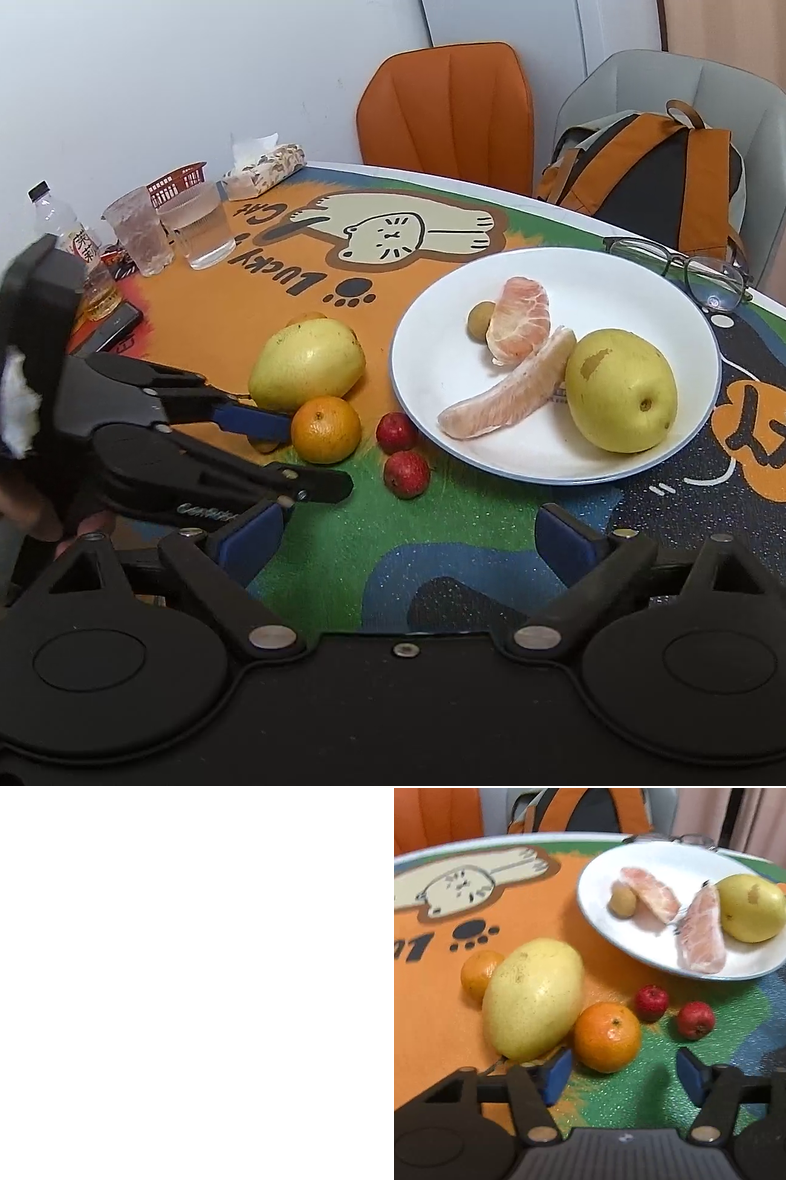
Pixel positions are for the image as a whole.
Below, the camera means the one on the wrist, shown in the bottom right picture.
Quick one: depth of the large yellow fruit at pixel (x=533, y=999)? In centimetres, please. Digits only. 13.8
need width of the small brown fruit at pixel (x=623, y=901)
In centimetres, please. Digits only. 2.4
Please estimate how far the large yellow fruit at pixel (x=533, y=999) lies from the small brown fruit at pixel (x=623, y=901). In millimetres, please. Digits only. 137
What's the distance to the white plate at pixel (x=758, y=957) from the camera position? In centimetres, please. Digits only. 22.4
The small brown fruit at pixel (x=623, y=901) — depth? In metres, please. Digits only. 0.238
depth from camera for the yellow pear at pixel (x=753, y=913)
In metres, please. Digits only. 0.207
